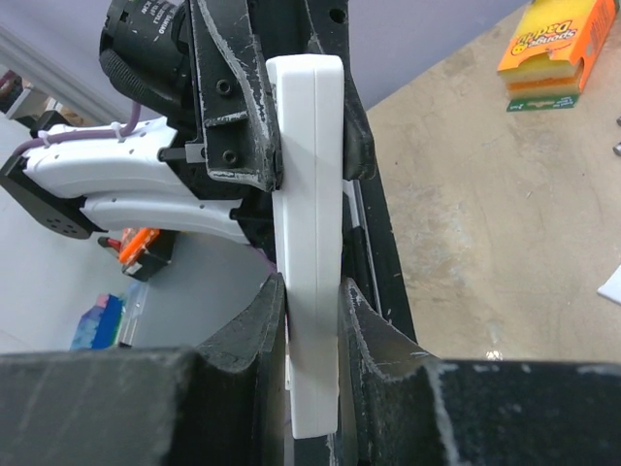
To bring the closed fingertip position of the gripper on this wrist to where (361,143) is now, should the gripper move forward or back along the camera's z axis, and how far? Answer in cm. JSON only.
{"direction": "back", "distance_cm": 3.7}

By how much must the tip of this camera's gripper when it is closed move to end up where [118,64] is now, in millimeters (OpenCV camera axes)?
(-120, -124, 80)

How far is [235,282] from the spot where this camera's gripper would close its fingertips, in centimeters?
47.0

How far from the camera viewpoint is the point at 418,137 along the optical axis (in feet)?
1.641

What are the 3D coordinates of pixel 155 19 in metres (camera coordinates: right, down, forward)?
(-0.095, -0.128, 0.220)

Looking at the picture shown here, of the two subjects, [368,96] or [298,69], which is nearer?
[298,69]

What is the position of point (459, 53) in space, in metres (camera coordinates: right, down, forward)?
(0.198, -0.260, 0.531)

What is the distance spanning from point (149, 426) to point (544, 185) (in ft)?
1.319

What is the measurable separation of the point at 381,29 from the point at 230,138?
0.492m

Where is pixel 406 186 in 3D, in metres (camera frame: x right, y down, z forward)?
(0.108, -0.064, 0.471)

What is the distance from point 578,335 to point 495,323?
0.061m

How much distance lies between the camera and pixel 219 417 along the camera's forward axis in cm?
4.5

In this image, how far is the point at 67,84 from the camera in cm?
55.1

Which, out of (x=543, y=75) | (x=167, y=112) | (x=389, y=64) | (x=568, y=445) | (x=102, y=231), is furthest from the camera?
(x=389, y=64)

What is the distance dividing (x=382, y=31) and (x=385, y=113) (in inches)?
4.50

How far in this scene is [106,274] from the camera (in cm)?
219.0

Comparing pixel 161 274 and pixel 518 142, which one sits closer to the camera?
pixel 518 142

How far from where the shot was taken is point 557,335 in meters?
0.291

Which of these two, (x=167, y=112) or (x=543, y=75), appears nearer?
(x=167, y=112)

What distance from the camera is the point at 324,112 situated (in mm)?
109

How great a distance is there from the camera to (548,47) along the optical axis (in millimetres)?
370

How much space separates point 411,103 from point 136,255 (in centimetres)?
57.8

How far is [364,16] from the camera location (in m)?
0.532

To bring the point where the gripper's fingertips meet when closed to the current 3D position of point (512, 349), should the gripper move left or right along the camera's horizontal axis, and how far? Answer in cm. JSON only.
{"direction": "right", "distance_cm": 15.9}

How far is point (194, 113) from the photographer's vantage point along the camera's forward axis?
266mm

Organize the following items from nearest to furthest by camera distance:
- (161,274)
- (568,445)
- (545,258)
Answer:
(568,445) → (545,258) → (161,274)

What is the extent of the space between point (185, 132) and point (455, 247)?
0.273 metres
